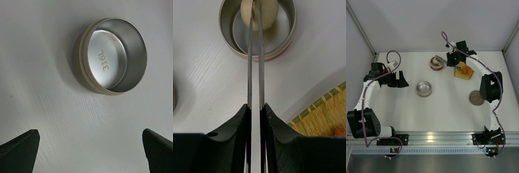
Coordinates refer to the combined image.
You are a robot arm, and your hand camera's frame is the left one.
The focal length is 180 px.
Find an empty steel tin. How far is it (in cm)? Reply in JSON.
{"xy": [116, 55], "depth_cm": 31.9}
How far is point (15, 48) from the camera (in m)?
0.250
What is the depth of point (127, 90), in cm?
28.3
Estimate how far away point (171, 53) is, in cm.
38.4
